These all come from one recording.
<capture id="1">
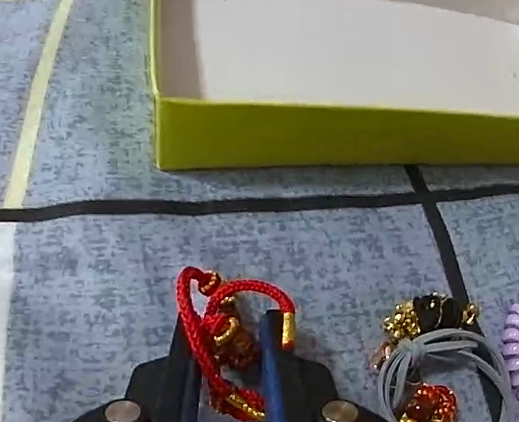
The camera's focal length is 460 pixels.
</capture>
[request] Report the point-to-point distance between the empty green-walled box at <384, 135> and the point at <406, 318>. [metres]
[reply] 0.067
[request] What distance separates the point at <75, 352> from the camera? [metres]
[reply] 0.121
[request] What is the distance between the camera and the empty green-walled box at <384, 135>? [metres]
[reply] 0.162
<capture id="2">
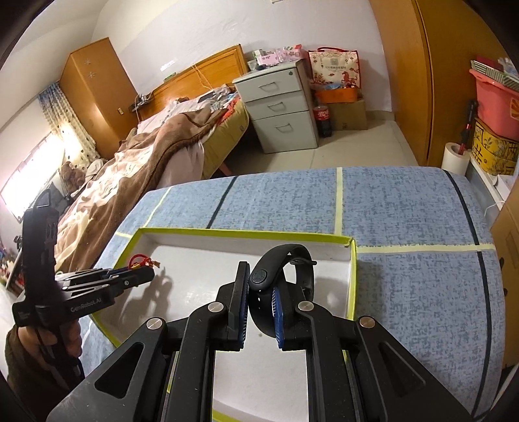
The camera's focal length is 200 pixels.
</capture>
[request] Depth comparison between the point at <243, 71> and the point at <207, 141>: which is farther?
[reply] point at <243, 71>
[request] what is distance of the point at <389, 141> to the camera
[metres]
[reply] 1.039
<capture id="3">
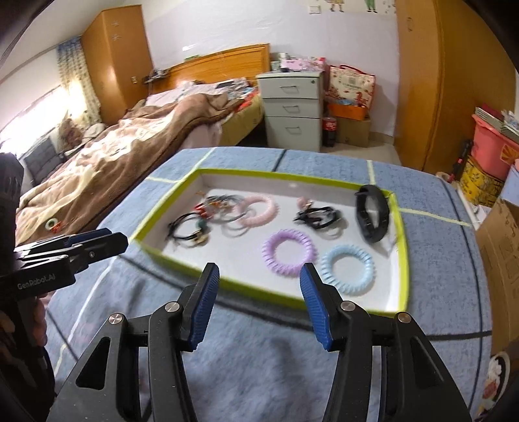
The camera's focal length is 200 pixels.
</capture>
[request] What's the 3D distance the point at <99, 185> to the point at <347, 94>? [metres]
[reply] 1.570
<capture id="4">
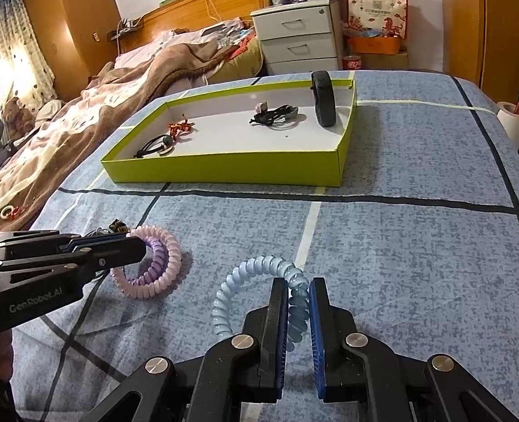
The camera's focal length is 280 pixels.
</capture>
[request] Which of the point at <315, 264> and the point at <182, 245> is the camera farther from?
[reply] point at <182, 245>
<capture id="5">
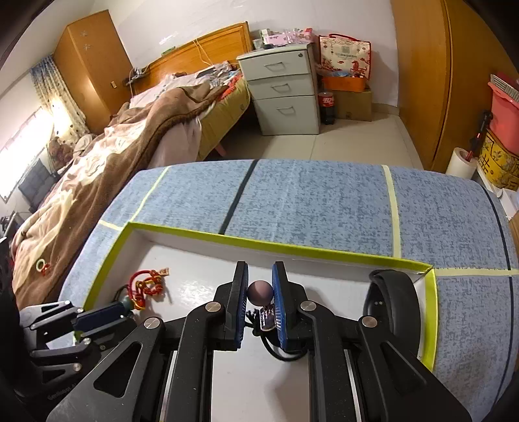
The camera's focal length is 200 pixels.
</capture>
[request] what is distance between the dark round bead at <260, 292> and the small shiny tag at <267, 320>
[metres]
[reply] 0.017
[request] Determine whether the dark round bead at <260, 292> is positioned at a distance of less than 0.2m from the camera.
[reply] yes
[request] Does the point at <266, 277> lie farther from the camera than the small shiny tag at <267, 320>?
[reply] yes
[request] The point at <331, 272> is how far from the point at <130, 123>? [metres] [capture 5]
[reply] 1.435
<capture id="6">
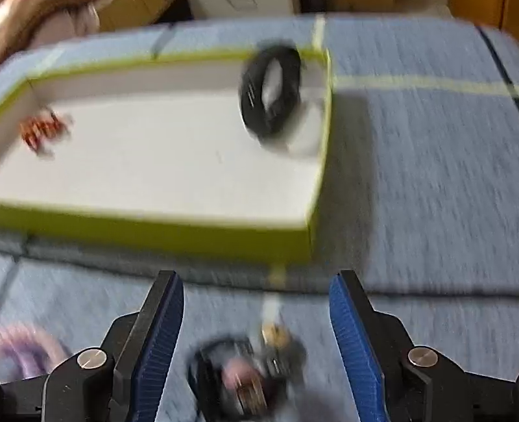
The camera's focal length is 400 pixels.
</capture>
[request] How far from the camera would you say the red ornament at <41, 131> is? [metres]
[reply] 0.283
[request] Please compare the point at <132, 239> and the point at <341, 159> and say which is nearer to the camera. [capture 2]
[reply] point at <132, 239>
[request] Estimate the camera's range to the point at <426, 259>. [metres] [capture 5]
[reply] 0.116
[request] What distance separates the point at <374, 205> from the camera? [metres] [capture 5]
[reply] 0.158
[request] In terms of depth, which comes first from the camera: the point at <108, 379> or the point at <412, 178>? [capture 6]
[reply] point at <108, 379>
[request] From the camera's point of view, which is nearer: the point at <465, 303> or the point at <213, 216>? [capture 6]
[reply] point at <465, 303>
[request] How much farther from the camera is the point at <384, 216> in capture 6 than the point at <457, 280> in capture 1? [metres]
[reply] 0.041
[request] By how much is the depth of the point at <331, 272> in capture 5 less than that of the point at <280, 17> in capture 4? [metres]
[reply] 0.985
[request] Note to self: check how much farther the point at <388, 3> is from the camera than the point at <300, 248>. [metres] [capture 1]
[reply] 0.116
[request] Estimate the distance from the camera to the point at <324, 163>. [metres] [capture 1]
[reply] 0.172
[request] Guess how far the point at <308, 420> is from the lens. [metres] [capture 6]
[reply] 0.141
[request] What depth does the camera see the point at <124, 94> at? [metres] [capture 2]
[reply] 1.601
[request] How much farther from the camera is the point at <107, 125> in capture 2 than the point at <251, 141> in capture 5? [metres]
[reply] 0.268
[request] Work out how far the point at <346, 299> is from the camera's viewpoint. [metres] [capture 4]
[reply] 0.142
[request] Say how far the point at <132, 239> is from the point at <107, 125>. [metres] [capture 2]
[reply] 2.203
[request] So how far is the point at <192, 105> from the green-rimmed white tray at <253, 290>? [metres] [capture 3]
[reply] 0.931
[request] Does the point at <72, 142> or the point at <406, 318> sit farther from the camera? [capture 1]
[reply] point at <72, 142>
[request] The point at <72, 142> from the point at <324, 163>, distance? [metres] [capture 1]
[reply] 0.098
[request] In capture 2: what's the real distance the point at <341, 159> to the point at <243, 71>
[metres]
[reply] 0.998
